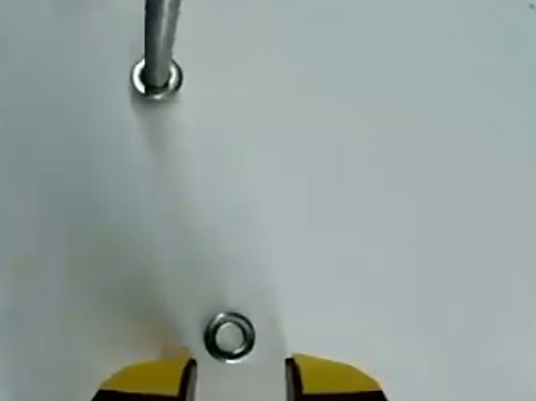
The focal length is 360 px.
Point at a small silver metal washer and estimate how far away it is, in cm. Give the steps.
Location: (228, 337)
Endpoints: (210, 355), (248, 317)
Apparent span = sqrt((248 - 210)^2 + (355 - 317)^2) = 54 px
Physical span ≈ 2.0 cm
Depth = focal length * physical span / apparent span = 360 * 2.0 / 54 = 13.3 cm
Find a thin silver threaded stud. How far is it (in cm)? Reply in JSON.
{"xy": [159, 36], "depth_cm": 10.1}
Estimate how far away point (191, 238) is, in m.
0.13
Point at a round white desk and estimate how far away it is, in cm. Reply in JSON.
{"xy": [421, 133], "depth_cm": 16.4}
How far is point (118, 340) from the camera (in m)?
0.12
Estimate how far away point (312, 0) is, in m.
0.16
